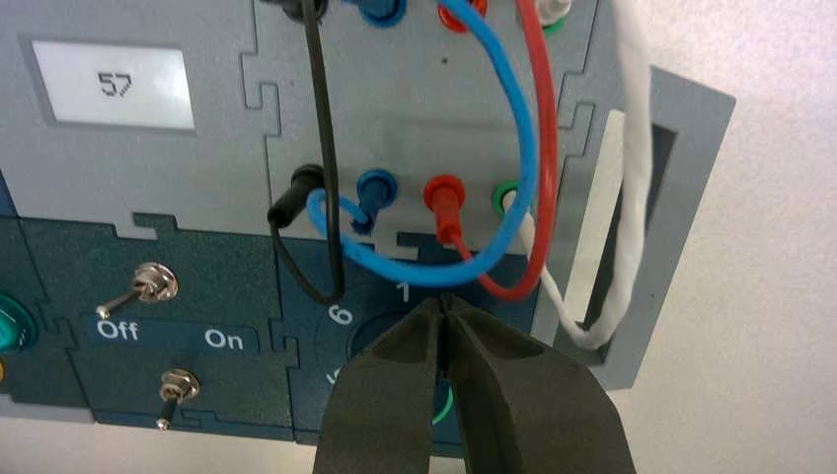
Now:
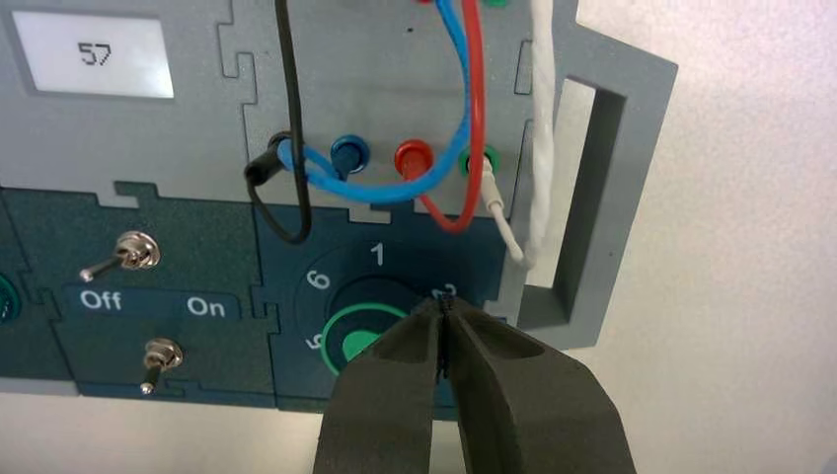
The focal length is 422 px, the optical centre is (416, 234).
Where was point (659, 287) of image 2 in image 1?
[693, 316]
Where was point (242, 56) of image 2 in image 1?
[266, 87]
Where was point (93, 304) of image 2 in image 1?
[109, 334]
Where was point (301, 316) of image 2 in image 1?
[322, 351]
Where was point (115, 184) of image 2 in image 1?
[134, 215]
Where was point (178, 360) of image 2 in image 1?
[194, 392]
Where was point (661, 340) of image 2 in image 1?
[694, 370]
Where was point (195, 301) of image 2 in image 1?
[213, 333]
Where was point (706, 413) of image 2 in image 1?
[740, 446]
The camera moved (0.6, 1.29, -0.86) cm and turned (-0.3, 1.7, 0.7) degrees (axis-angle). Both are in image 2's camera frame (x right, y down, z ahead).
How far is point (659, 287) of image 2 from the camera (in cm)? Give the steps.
In image 1: (693, 316)
Lens distortion: small
Without the rotation = (693, 316) rotated by (0.3, -1.7, -0.7) degrees = (676, 309)
Parallax in y = 309 - 287 = 22 px
Pixels from centre = 309 - 234 = 75 px
Depth = (focal length · move down - pixels from centre · move ahead) / parallax = (422 · 1.29 - 75 · (-0.86)) / 22 = (544.38 - (-64.5)) / 22 = 608.88 / 22 = 27.7 cm
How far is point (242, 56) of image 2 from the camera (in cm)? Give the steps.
In image 1: (266, 87)
Lens distortion: small
Without the rotation = (266, 87) rotated by (0.3, -1.7, -0.7) degrees = (250, 85)
Parallax in y = 85 - 56 = 29 px
Pixels from centre = 85 - 234 = -149 px
Depth = (focal length · move down - pixels from centre · move ahead) / parallax = (422 · 1.29 - (-149) · (-0.86)) / 29 = (544.38 - 128.14) / 29 = 416.24 / 29 = 14.4 cm
